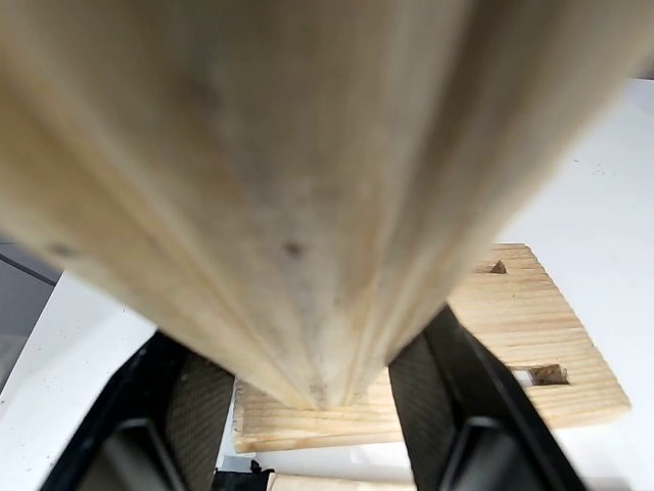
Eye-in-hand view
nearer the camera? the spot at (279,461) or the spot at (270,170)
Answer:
The spot at (270,170).
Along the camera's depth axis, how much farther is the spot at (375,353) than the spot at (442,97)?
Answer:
3.5cm.
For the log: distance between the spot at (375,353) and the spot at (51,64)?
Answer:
7.4cm.
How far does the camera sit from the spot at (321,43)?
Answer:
3.3cm.
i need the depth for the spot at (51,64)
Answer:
4.0cm.
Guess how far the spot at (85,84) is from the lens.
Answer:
3.9cm.
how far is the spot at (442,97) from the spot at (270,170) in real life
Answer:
2.2cm.
